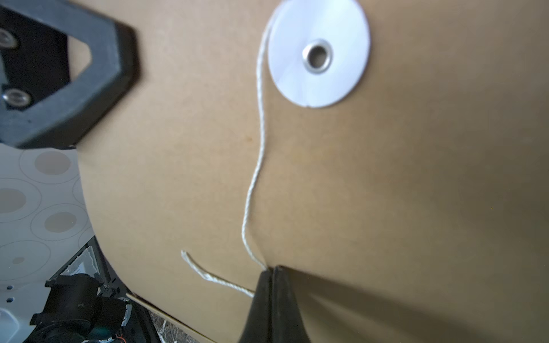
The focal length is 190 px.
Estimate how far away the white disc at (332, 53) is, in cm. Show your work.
Physical span ~ 2.6 cm
Edges: (268, 53), (368, 53)
Span in pixels = 368 - 268 = 100 px
Distance from the camera = focal length * physical span / span in pixels = 190 * 2.6 / 100 = 4.9 cm
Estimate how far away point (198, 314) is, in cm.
13.5
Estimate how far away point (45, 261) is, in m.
0.53
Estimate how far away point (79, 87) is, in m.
0.07
